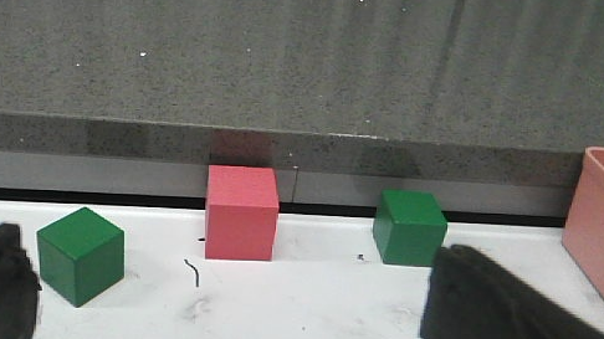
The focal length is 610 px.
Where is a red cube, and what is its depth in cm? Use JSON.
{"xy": [240, 193], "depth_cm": 52.1}
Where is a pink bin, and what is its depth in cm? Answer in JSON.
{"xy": [603, 226], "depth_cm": 53.1}
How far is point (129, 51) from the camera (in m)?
0.68
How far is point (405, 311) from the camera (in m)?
0.50
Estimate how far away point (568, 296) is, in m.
0.53
